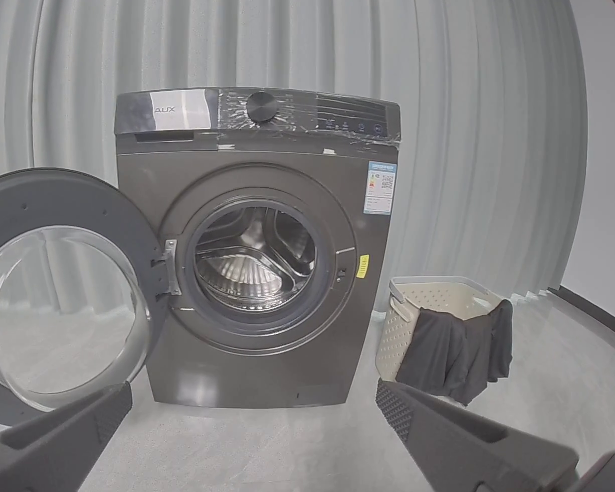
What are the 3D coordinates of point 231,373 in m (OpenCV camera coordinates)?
(-0.193, 0.344, 0.634)

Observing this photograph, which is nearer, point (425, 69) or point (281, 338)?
point (281, 338)

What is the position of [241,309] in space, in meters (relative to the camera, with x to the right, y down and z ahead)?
(-0.172, 0.169, 0.668)

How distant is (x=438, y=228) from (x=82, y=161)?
1.736 meters

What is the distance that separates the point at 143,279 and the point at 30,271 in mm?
1097

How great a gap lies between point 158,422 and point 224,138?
785 mm

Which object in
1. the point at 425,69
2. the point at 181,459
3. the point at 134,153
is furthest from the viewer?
the point at 425,69

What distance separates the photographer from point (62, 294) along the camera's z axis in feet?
2.904

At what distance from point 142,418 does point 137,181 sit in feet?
2.220

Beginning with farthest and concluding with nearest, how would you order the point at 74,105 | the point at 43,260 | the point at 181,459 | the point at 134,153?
the point at 43,260 → the point at 74,105 → the point at 181,459 → the point at 134,153

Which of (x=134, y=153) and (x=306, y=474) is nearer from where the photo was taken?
(x=134, y=153)

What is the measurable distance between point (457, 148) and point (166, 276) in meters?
1.420

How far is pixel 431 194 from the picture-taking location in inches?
48.65

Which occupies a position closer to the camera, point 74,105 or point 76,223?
point 76,223

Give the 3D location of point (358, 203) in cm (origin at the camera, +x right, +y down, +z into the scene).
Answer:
(11.1, -9.1, 56.8)

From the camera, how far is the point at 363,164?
54.4cm

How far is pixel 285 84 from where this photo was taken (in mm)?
959

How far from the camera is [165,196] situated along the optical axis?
0.474 meters

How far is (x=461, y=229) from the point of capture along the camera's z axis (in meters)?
1.347

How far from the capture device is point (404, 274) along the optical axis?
1373mm

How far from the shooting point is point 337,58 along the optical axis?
100.5 centimetres

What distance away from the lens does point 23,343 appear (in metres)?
0.654

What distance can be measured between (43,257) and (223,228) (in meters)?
0.925
